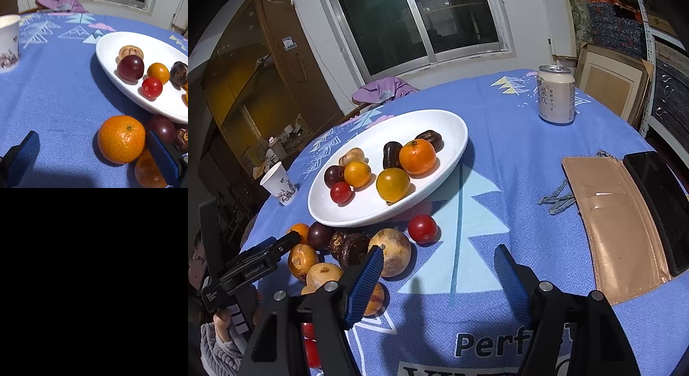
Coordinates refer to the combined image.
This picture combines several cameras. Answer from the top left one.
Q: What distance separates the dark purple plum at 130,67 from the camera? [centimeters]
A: 17.3 centimeters.
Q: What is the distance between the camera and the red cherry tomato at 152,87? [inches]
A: 6.4 inches.
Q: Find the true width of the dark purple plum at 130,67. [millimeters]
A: 39 millimeters.
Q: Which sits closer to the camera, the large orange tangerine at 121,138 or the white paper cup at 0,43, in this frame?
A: The large orange tangerine.
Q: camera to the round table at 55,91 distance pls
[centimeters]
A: 17.4 centimeters.
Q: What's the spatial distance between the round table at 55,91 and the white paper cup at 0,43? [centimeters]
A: 11.2 centimeters.
